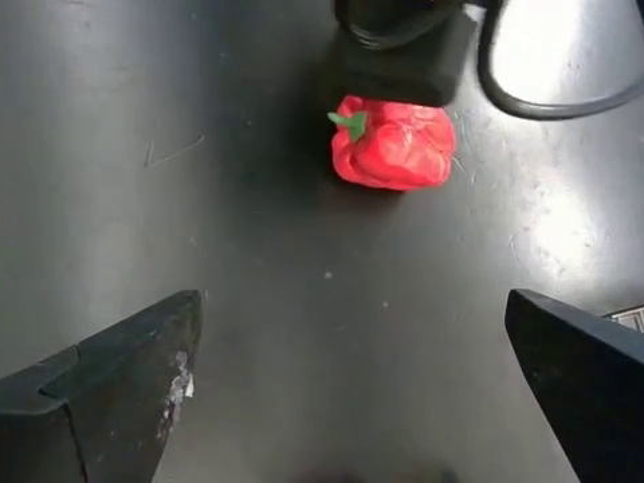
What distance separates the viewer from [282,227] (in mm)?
281

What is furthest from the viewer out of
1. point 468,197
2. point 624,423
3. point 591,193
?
point 591,193

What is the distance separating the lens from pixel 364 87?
21.4cm

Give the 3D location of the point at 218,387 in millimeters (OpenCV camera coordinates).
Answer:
(-58, 82, 249)

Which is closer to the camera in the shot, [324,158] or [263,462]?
[263,462]

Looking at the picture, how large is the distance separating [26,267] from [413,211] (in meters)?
0.239

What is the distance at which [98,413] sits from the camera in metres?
0.066

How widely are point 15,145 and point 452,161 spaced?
0.285m

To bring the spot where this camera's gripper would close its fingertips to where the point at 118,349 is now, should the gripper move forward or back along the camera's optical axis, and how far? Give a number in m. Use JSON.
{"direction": "back", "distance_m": 0.035}

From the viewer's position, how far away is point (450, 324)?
12.10 inches

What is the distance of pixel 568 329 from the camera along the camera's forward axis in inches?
3.48

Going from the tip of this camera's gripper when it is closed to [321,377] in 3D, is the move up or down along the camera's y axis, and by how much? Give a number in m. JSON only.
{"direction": "down", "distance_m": 0.065}

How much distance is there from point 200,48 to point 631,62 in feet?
1.405

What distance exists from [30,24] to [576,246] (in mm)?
417

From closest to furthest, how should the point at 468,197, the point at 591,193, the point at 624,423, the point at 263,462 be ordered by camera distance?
the point at 624,423 → the point at 263,462 → the point at 468,197 → the point at 591,193

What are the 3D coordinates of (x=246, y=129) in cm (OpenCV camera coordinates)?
(-4.9, -7.2, 28.6)

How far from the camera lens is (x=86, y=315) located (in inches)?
9.22

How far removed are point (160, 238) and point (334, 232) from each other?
10.8cm

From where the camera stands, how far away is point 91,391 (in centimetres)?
6.3

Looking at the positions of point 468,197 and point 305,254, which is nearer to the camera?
point 305,254

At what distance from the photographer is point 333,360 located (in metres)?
0.274

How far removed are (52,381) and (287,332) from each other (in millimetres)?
209

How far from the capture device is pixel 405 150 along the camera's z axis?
0.253 meters

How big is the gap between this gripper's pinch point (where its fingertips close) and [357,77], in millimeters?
138

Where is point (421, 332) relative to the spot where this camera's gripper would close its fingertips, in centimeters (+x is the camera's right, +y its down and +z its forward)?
(5.6, 4.3, 19.0)

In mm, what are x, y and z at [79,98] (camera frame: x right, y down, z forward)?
(-140, -83, 256)
